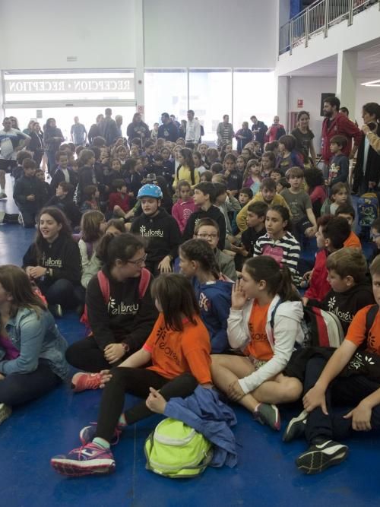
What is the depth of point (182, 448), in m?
2.34
